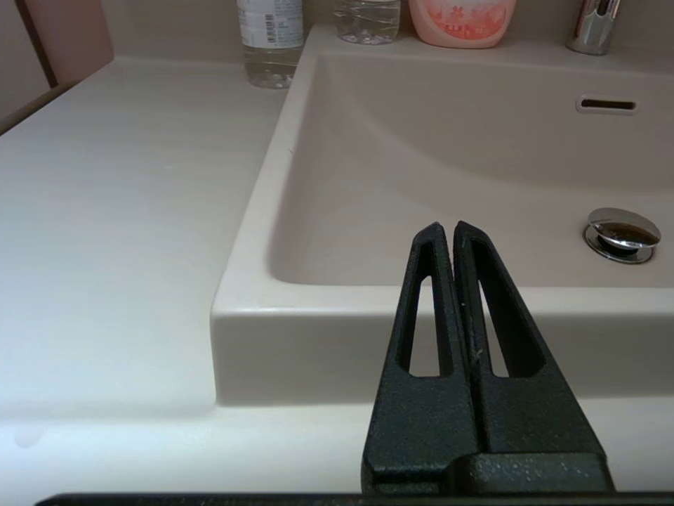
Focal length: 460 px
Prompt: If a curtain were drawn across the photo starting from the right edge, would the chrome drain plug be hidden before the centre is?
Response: yes

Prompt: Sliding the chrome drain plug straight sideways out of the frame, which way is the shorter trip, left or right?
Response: right

